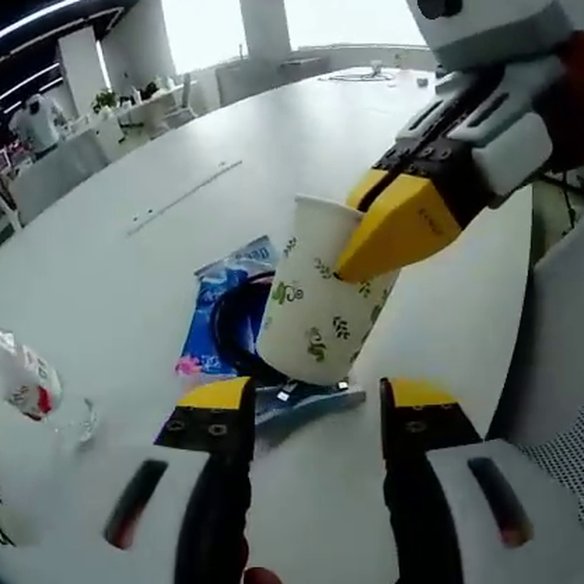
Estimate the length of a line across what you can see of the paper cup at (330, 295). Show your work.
Real size ≈ 4.9 cm
Edges: (273, 279), (380, 309)
Size in the image = √((380 - 273)² + (309 - 279)²) = 111 px
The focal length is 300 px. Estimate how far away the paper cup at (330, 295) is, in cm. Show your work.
Depth = focal length · real size / size in the image = 300 · 4.9 / 111 = 13.2 cm
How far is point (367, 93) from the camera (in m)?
1.037
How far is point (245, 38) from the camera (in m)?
2.621
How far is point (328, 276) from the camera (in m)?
0.117
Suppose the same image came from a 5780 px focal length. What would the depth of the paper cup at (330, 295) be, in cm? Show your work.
Depth = focal length · real size / size in the image = 5780 · 4.9 / 111 = 255.2 cm
